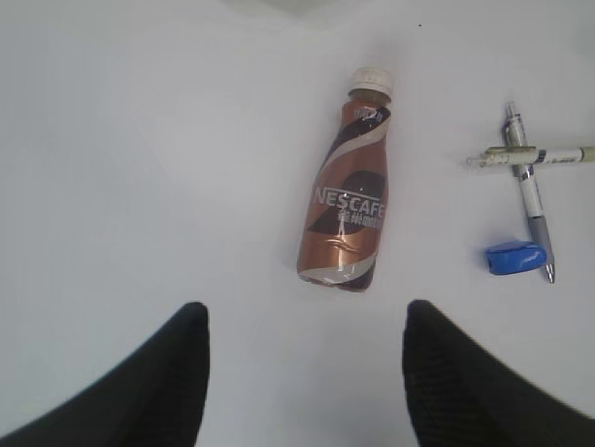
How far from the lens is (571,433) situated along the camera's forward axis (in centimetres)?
6.8

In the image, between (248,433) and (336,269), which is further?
(248,433)

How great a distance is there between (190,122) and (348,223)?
0.158 metres

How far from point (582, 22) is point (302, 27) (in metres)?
0.233

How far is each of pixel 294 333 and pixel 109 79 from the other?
0.256 meters

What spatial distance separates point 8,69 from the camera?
1.266ft

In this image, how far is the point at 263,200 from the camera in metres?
0.390

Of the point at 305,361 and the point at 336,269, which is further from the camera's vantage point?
the point at 305,361

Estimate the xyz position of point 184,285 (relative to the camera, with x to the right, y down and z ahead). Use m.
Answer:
(-0.091, 0.050, 0.390)

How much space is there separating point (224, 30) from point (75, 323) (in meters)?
0.265

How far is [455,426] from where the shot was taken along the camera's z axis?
89mm

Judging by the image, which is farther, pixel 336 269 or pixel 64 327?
pixel 64 327

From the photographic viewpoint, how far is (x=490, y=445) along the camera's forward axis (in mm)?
73

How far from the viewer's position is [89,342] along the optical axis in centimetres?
38.9

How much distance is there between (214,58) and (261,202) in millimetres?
124

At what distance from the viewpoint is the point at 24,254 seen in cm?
38.8

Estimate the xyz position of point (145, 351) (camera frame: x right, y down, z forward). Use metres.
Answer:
(-0.029, 0.025, 0.093)

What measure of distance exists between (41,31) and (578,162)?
44.9cm

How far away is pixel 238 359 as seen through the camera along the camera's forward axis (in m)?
0.391

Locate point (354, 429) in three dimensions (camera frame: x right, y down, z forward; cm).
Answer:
(4.6, 16.6, 39.3)

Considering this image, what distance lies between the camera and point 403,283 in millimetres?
393
